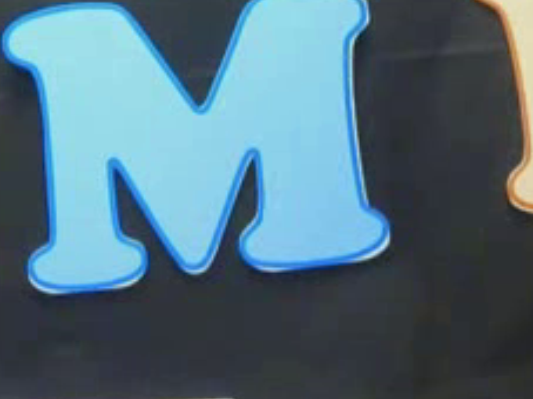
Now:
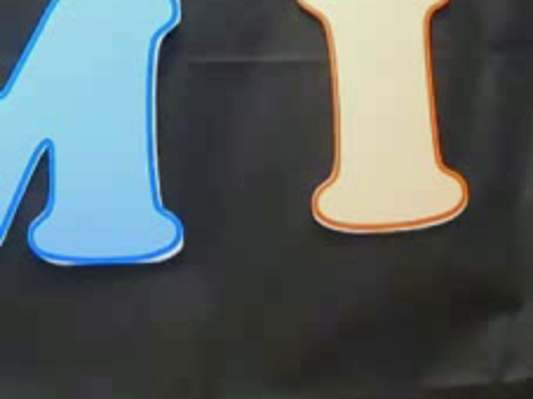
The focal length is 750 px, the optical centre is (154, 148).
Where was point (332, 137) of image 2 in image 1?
[519, 123]
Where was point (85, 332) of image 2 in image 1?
[302, 335]
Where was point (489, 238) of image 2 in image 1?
out of view
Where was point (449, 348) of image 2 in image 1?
out of view
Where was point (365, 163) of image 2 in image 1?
out of view
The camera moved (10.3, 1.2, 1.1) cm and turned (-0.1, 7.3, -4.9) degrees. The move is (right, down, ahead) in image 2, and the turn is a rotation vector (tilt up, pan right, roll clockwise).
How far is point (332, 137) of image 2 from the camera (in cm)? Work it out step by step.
Same point in image 1: (519, 123)
Lens distortion: too large to triangulate
Depth by eye ≈ 70.4 cm
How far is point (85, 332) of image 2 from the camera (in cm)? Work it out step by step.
Same point in image 1: (302, 335)
Lens distortion: too large to triangulate
Depth by eye ≈ 67.2 cm
